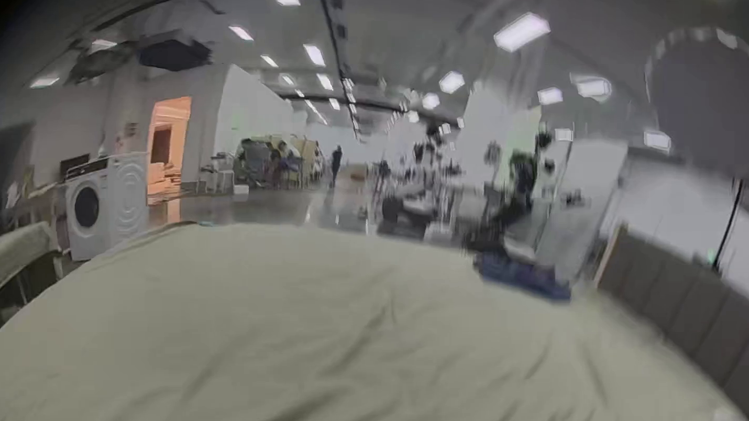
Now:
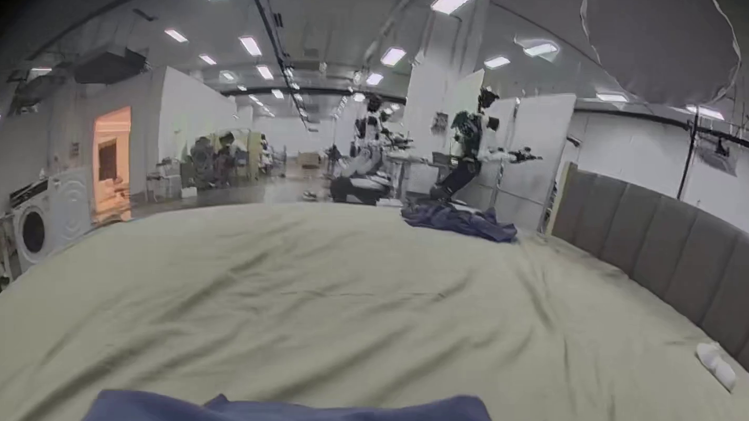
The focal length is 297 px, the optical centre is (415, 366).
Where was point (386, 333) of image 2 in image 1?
[509, 403]
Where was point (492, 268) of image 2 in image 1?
[560, 336]
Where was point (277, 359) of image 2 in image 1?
[448, 420]
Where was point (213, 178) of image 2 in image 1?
[263, 178]
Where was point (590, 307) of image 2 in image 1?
[632, 377]
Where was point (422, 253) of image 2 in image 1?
[507, 317]
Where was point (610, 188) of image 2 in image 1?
[656, 252]
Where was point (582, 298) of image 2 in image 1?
[627, 368]
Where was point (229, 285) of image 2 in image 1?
[373, 339]
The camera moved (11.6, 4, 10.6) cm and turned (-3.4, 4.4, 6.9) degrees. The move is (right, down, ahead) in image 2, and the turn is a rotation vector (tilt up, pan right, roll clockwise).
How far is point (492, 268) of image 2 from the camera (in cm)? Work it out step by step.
Same point in image 1: (560, 336)
Lens distortion: too large to triangulate
Estimated depth ≈ 49.1 cm
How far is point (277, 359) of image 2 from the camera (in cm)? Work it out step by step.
Same point in image 1: (448, 420)
Lens distortion: too large to triangulate
Estimated depth ≈ 20.2 cm
